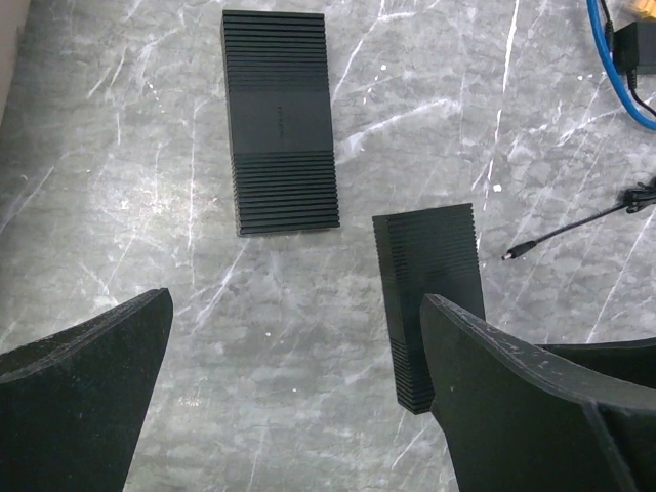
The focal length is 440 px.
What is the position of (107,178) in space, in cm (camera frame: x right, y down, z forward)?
(-14.2, -4.3, 27.8)

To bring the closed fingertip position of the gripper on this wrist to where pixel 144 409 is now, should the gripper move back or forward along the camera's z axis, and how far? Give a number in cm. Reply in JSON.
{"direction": "back", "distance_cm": 2.2}

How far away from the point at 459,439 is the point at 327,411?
8.70 inches

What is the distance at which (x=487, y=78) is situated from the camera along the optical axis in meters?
0.349

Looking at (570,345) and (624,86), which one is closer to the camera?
(570,345)

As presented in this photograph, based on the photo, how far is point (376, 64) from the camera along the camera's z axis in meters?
0.325

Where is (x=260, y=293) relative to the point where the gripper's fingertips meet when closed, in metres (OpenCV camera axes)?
(-0.035, 0.014, 0.156)

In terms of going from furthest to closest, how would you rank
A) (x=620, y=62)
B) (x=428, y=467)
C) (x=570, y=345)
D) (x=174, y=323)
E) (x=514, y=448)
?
(x=620, y=62) → (x=428, y=467) → (x=174, y=323) → (x=570, y=345) → (x=514, y=448)

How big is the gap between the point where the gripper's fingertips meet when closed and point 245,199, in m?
0.141

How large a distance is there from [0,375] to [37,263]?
0.231m

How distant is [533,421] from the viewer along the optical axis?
0.247ft

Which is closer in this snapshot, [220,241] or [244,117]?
[244,117]

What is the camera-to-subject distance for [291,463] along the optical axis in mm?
311

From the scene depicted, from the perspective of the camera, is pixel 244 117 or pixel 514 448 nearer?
pixel 514 448

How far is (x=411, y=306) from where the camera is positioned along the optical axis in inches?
11.97

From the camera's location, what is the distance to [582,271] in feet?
1.226

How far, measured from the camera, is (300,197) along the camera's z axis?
28.4 centimetres

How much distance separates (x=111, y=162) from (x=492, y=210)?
10.97 inches

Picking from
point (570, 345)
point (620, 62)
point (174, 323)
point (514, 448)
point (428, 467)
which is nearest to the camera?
point (514, 448)

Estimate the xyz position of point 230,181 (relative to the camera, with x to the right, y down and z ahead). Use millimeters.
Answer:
(-67, -43, 298)

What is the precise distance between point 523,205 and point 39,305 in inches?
13.98

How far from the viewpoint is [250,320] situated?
0.303m

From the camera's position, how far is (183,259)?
291 millimetres

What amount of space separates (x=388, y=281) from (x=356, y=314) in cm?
3.5

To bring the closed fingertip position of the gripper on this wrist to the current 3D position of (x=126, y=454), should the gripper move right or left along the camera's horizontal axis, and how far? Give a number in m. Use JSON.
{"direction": "left", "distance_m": 0.042}

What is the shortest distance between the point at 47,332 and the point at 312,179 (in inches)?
7.60

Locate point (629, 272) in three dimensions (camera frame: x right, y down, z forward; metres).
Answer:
(0.259, 0.022, 0.386)
